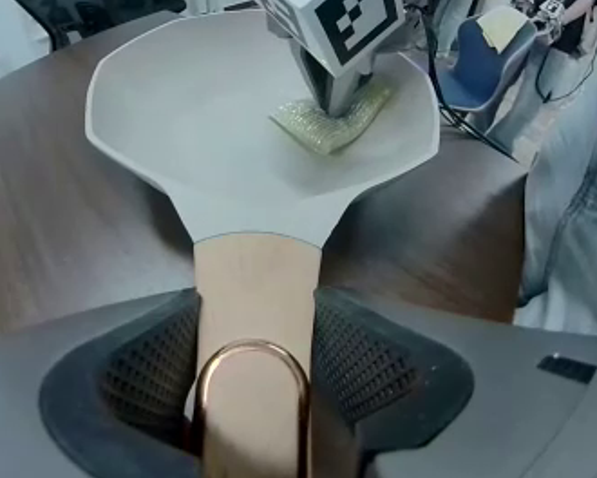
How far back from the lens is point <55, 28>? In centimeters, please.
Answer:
About 69.9 centimeters.
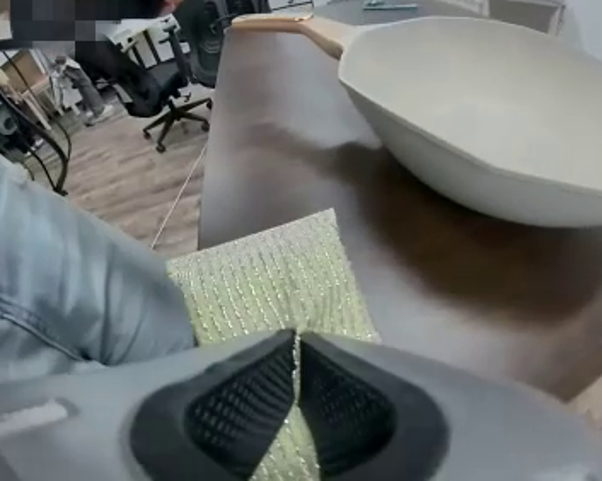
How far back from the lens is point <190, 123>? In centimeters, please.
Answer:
About 190.9 centimeters.
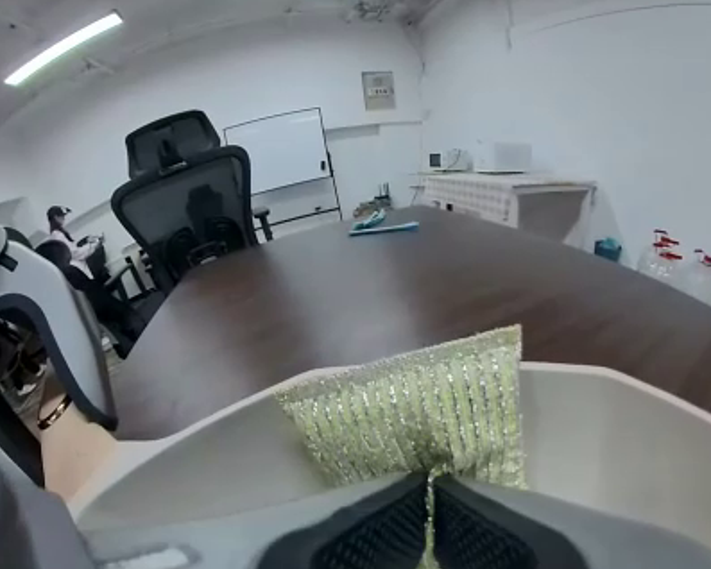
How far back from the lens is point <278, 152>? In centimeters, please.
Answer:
About 351.7 centimeters.
